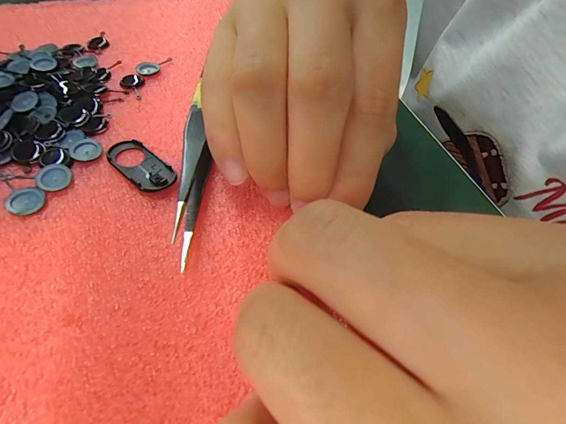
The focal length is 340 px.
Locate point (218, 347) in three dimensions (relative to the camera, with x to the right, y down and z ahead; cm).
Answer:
(-1.7, 3.4, 8.8)

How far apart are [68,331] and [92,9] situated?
0.20 metres

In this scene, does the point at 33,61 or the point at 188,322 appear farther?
the point at 33,61

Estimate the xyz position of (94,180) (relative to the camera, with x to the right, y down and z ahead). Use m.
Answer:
(-0.067, -0.011, 0.121)

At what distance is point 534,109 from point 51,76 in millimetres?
229

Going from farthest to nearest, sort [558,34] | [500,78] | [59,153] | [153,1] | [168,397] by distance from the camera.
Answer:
[153,1] → [500,78] → [558,34] → [59,153] → [168,397]

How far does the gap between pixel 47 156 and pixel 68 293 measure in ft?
0.18

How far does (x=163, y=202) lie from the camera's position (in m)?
0.12

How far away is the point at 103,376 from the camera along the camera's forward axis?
82 millimetres

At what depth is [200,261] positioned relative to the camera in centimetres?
10.3

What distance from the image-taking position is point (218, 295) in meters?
0.10

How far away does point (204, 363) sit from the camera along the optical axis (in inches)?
3.35

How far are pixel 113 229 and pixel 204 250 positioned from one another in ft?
0.10

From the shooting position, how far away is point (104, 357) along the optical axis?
0.09m

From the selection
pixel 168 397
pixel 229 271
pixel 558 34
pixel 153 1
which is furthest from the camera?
pixel 153 1

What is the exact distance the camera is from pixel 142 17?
7.88 inches

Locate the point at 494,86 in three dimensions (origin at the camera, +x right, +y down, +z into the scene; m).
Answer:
(0.114, -0.068, 0.187)

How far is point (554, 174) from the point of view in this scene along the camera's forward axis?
6.99 inches

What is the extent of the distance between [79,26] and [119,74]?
6.0 cm

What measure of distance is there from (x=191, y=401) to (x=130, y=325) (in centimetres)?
2.6

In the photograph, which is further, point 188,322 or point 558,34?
point 558,34

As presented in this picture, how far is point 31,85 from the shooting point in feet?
0.47

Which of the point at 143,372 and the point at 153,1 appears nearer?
the point at 143,372
